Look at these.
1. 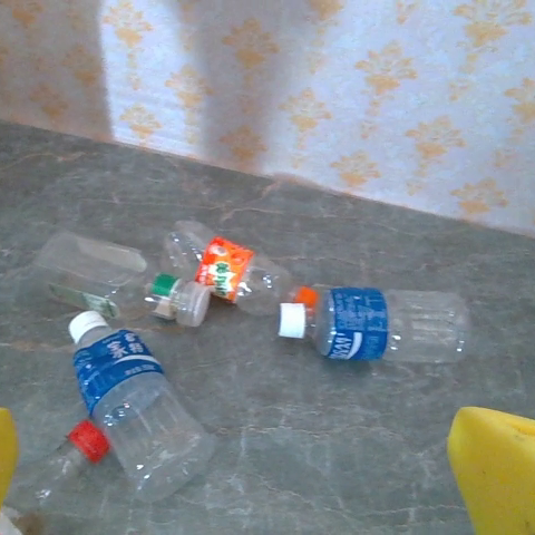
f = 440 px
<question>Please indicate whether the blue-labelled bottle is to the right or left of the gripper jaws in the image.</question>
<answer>Right.</answer>
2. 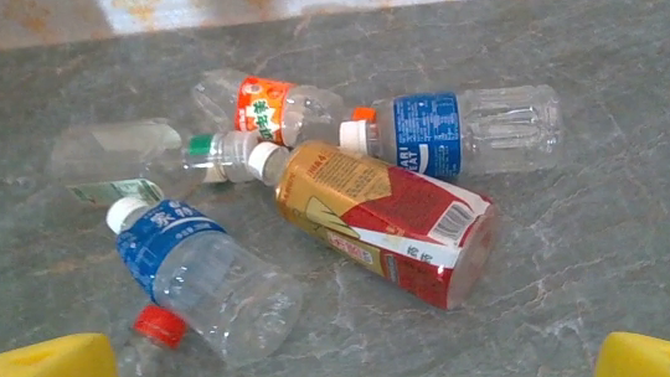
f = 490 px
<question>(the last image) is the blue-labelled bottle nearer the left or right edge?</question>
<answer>Left.</answer>
